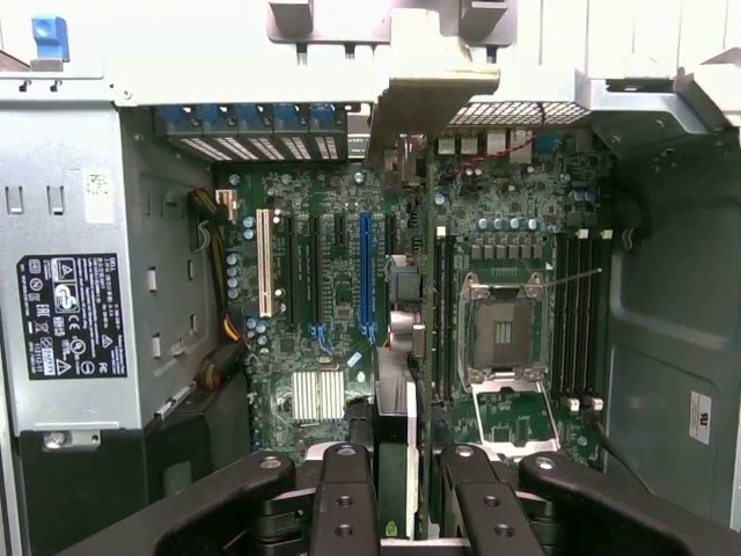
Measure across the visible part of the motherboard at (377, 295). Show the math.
Real size ≈ 31.7 cm
Opposite edges: (227, 294), (606, 297)
Size in pixels = √((606 − 227)² + (297 − 294)²) = 379 px
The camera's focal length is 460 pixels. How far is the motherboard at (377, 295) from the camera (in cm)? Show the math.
Depth = focal length × real size / size in pixels = 460 × 31.7 / 379 = 38.5 cm
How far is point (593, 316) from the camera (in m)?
0.39
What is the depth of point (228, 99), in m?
0.22
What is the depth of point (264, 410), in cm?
38.7
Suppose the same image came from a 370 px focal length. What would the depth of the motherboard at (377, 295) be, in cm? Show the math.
Depth = focal length × real size / size in pixels = 370 × 31.7 / 379 = 30.9 cm
